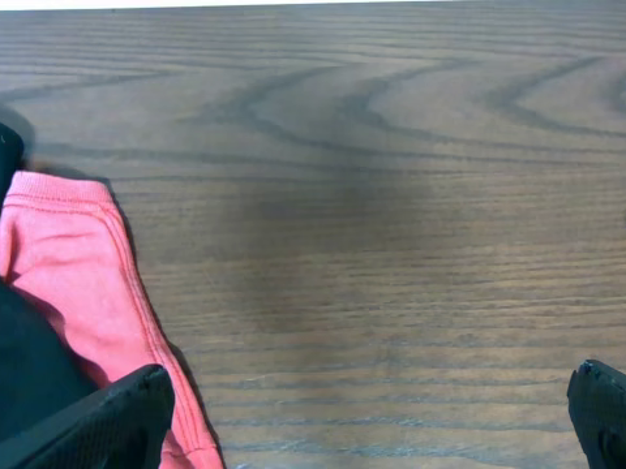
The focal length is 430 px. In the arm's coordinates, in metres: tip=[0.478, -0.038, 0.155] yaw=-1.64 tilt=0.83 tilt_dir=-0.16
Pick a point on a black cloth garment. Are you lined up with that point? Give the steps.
Black cloth garment: pixel (17, 377)
Where the gripper would land if lowered vertically: (344, 393)
Offset right in the image: about -0.170 m
Offset up in the image: about 0.006 m
Image right, in the arm's axes = (cos(yaw), sin(yaw)) = (cos(-1.64), sin(-1.64)) = (-0.069, -0.998)
Image up, in the arm's axes = (-sin(yaw), cos(yaw)) = (0.998, -0.069)
Move = offset right * image right + offset up * image up = -0.170 * (-0.069, -0.998) + 0.006 * (0.998, -0.069) = (0.018, 0.169) m
Goal = tip + move = (0.478, -0.038) + (0.018, 0.169) = (0.496, 0.131) m
Distance to move = sqrt(0.018^2 + 0.169^2) = 0.170 m
Lined up (within 0.02 m)? 0.170 >= 0.02, so no
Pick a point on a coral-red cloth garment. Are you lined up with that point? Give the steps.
Coral-red cloth garment: pixel (63, 252)
Where the gripper would land if lowered vertically: (344, 393)
Offset right in the image: about -0.169 m
Offset up in the image: about 0.077 m
Image right, in the arm's axes = (cos(yaw), sin(yaw)) = (cos(-1.64), sin(-1.64)) = (-0.069, -0.998)
Image up, in the arm's axes = (-sin(yaw), cos(yaw)) = (0.998, -0.069)
Move = offset right * image right + offset up * image up = -0.169 * (-0.069, -0.998) + 0.077 * (0.998, -0.069) = (0.089, 0.163) m
Goal = tip + move = (0.478, -0.038) + (0.089, 0.163) = (0.567, 0.125) m
Distance to move = sqrt(0.089^2 + 0.163^2) = 0.186 m
Lined up (within 0.02 m)? 0.186 >= 0.02, so no
